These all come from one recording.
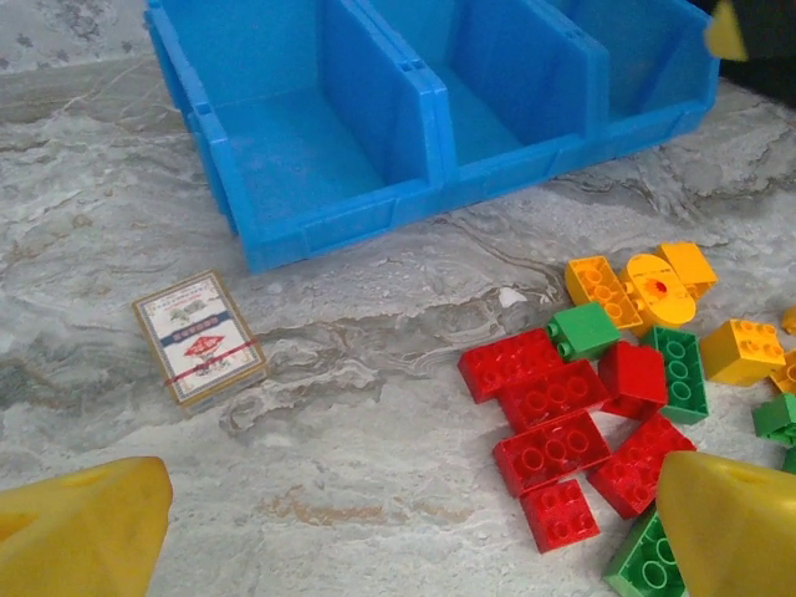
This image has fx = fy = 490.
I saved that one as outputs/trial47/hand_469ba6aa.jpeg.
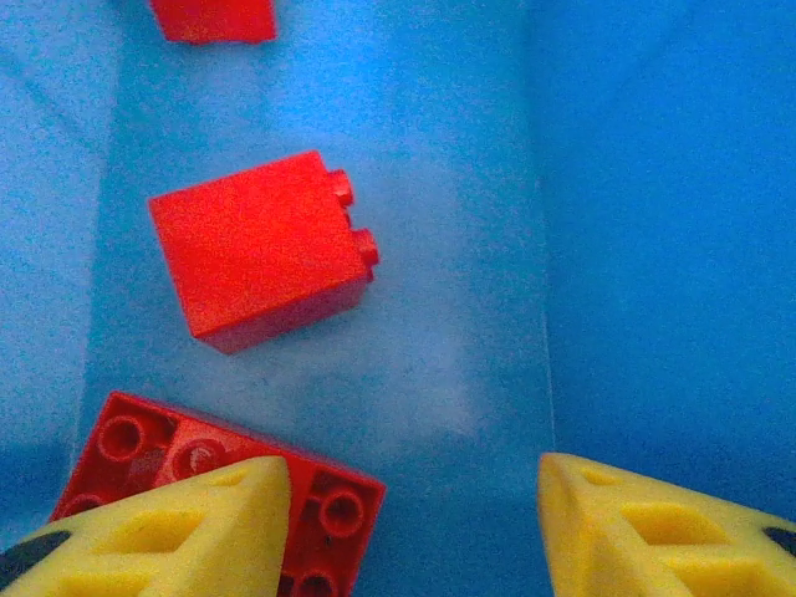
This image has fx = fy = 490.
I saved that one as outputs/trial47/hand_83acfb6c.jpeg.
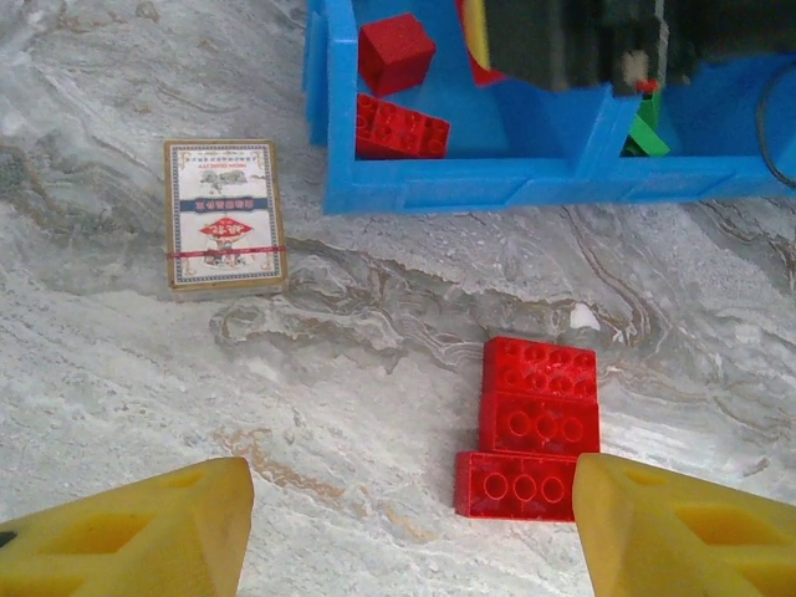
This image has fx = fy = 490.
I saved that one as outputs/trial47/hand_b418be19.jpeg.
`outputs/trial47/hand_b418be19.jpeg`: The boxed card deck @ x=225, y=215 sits 26 centimetres from the camera.
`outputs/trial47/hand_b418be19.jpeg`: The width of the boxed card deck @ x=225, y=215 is 6 centimetres.
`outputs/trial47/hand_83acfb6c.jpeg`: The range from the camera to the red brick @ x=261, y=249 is 10 centimetres.
